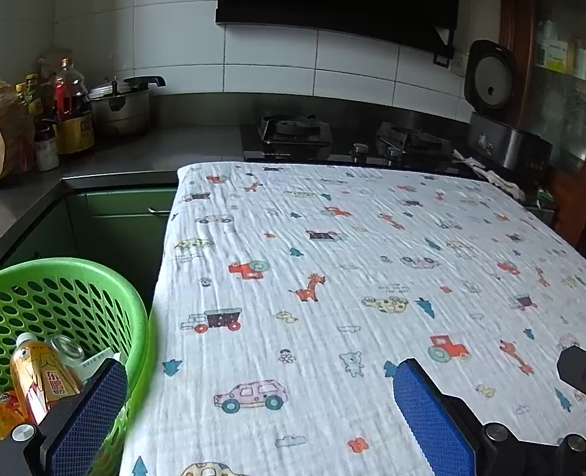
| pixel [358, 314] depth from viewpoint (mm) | 319 |
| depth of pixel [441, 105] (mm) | 1249 |
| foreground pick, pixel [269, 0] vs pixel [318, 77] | pixel [269, 0] |
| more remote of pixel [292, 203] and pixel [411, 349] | pixel [292, 203] |
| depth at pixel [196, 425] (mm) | 197 |
